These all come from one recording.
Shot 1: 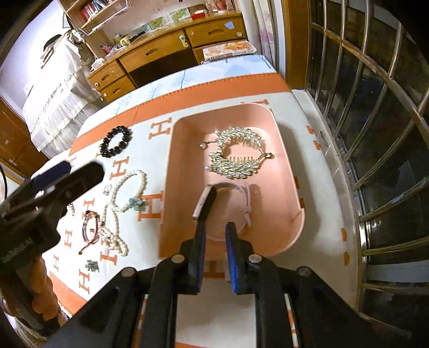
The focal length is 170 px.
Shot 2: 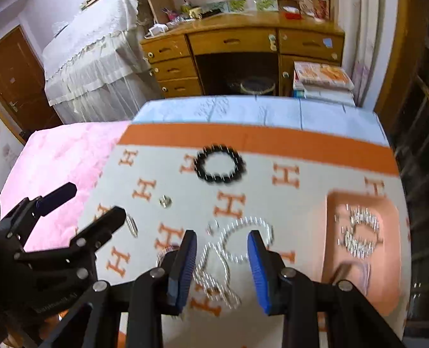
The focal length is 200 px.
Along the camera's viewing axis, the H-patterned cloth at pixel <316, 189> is twenty-nine centimetres out.
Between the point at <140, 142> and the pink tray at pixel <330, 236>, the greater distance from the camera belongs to the point at <140, 142>.
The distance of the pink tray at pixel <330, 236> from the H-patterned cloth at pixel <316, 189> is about eight centimetres.
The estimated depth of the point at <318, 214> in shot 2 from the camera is twenty-seven centimetres.
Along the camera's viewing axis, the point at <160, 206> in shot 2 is thirty-four centimetres out.
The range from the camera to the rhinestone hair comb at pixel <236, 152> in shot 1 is twenty-one centimetres.
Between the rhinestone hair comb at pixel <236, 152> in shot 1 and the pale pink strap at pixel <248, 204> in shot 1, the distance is seven centimetres.
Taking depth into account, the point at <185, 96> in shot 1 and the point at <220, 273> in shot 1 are thirty-two centimetres apart.
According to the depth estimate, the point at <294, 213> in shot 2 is twenty-eight centimetres from the camera.
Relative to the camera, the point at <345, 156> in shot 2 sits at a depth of thirty-one centimetres.
